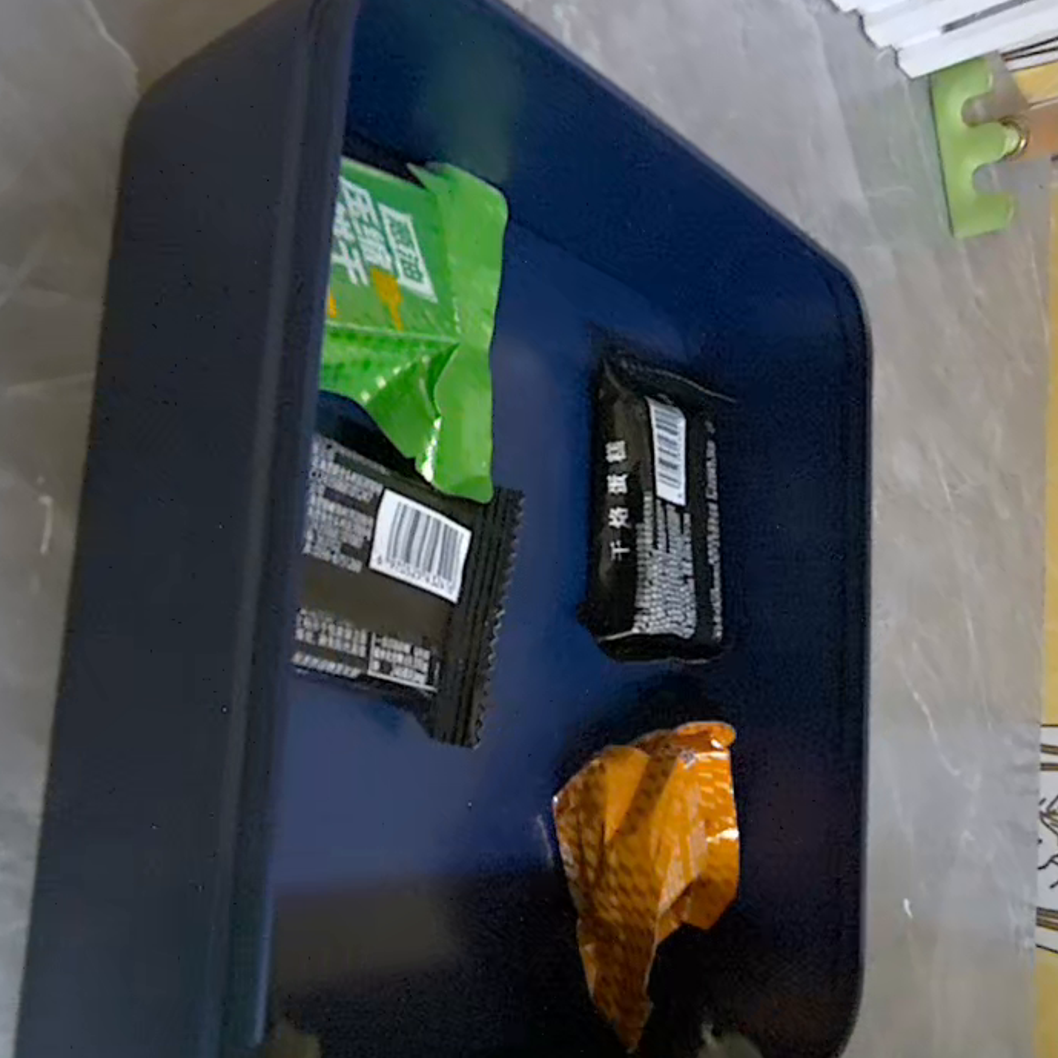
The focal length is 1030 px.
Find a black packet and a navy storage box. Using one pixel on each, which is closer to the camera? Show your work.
Black packet: at (656, 461), depth ≈ 27.7 cm
Navy storage box: at (309, 865), depth ≈ 20.5 cm
Compare the depths: 20.5 < 27.7
Answer: navy storage box
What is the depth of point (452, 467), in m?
0.216
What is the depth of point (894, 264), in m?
0.448
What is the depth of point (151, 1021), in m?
0.140
